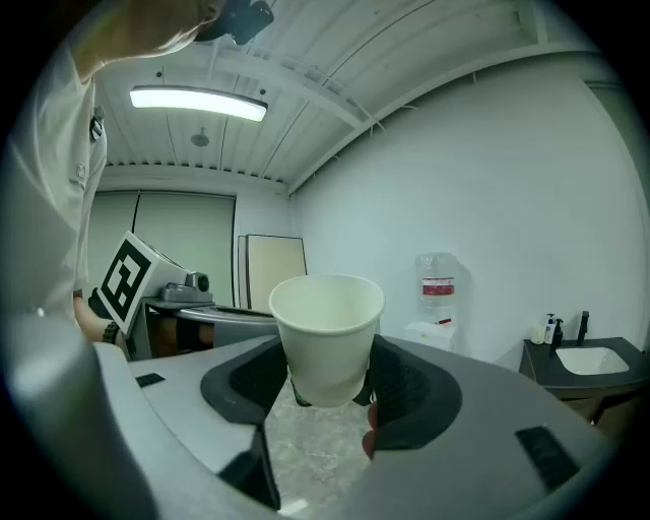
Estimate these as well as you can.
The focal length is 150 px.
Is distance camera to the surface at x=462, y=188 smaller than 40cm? no
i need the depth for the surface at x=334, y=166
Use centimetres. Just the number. 188.8
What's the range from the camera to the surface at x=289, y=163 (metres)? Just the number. 2.115
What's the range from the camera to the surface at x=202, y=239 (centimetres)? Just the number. 203.1
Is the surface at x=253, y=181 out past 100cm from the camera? yes
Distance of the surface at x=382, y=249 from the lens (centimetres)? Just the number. 135.8
